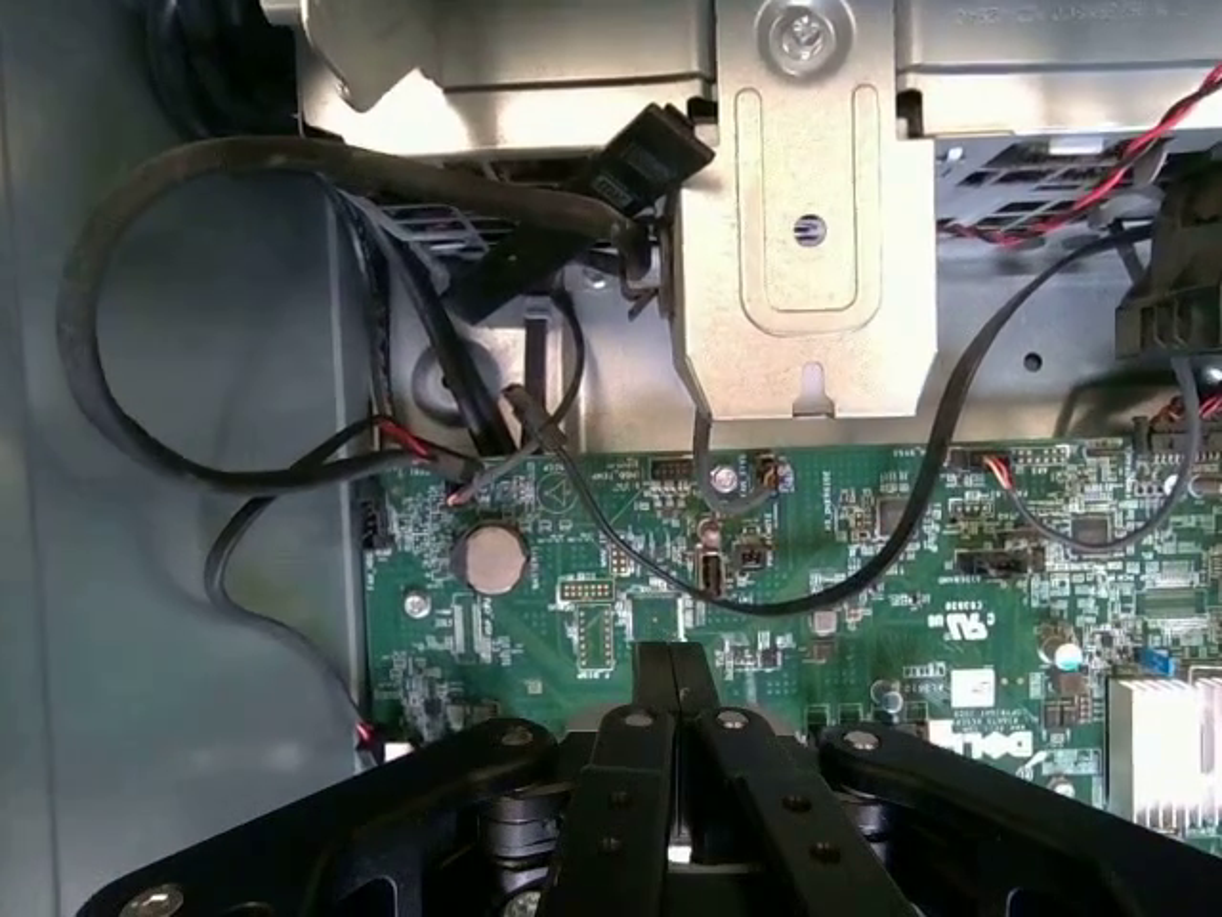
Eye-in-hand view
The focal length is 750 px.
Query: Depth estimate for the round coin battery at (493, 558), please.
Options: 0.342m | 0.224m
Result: 0.224m
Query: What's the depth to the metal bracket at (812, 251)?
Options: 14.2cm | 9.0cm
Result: 14.2cm
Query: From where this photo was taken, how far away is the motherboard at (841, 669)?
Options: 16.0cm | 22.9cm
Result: 22.9cm
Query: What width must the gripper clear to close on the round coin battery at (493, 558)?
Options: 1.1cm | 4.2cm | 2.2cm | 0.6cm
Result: 2.2cm
